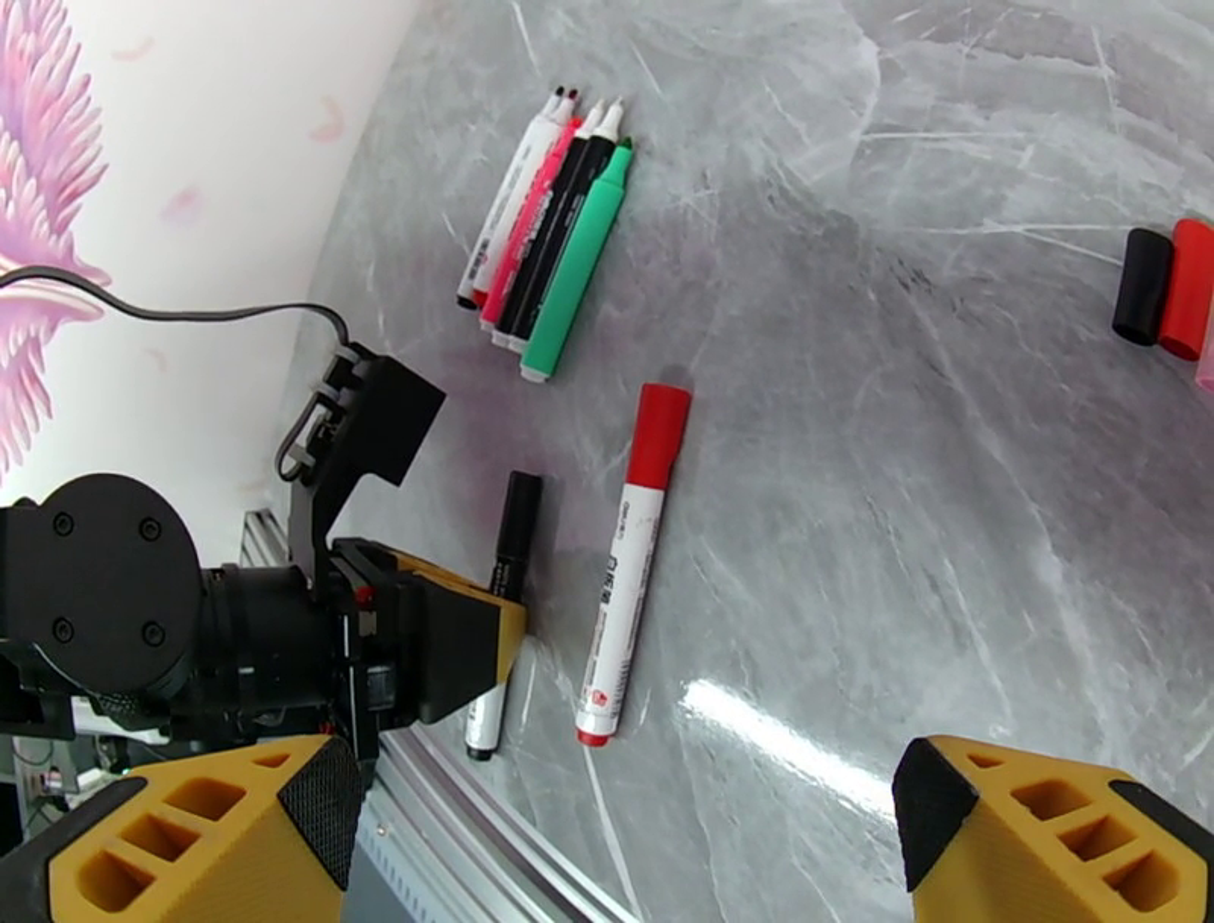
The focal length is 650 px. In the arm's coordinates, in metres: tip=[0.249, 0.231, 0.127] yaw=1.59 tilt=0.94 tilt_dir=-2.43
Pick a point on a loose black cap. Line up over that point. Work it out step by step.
Loose black cap: at (1143, 286)
Going straight down, the gripper lands at: (891, 678)
Error right in the image ≈ 0.095 m
Error up in the image ≈ 0.100 m
Image right, in the arm's axes = (cos(yaw), sin(yaw)) = (cos(1.59), sin(1.59)) = (-0.019, 1.000)
Image up, in the arm's axes = (-sin(yaw), cos(yaw)) = (-1.000, -0.019)
Move = error right × image right + error up × image up = 0.095 × (-0.019, 1.000) + 0.100 × (-1.000, -0.019) = (-0.102, 0.093) m
Goal = tip + move = (0.249, 0.231) + (-0.102, 0.093) = (0.147, 0.324) m
Distance to move = √((-0.102)² + 0.093²) = 0.138 m
Lined up already (within 0.02 m)? 0.138 ≥ 0.02, so no
